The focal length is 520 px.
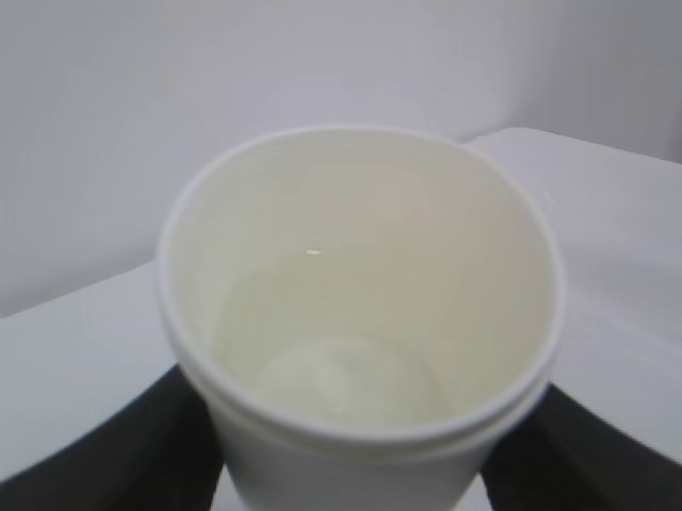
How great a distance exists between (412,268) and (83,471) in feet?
0.274

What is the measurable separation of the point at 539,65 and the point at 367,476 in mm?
665

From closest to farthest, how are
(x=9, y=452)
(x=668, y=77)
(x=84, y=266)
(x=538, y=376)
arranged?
(x=538, y=376) → (x=9, y=452) → (x=84, y=266) → (x=668, y=77)

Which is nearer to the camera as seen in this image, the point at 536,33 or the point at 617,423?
the point at 617,423

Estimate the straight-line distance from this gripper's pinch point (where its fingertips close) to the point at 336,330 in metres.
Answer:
0.026

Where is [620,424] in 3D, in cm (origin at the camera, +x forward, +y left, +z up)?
(26.0, -13.7, -9.1)

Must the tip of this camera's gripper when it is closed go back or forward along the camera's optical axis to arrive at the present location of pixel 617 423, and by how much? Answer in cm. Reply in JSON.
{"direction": "forward", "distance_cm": 14.0}

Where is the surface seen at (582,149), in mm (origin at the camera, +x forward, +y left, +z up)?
(611, -279, 102)

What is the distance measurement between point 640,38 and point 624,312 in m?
0.623

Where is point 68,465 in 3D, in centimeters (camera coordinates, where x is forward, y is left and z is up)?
(7.1, 3.7, -3.1)

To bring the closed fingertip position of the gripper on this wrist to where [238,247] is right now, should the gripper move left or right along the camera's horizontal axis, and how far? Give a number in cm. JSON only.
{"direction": "left", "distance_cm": 2.5}

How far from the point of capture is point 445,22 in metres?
0.504

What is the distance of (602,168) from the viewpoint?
0.562 meters

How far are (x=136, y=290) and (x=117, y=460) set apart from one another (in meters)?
0.295

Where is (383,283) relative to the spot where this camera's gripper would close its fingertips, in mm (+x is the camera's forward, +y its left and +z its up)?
(16, -9, 20)

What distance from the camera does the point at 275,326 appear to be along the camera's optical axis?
0.448 feet

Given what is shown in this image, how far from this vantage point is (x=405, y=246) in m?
0.129

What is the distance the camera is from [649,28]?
2.600ft

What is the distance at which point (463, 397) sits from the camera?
0.405 ft

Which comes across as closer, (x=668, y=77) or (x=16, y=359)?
(x=16, y=359)

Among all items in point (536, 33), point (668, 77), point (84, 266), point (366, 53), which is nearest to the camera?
point (84, 266)

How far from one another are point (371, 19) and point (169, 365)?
31.9 centimetres

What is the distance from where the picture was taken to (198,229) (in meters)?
0.100

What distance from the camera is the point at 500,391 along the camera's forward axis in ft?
0.321

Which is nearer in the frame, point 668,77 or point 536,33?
point 536,33

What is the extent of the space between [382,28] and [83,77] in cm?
25.0

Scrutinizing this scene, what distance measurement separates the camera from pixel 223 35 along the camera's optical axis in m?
0.356
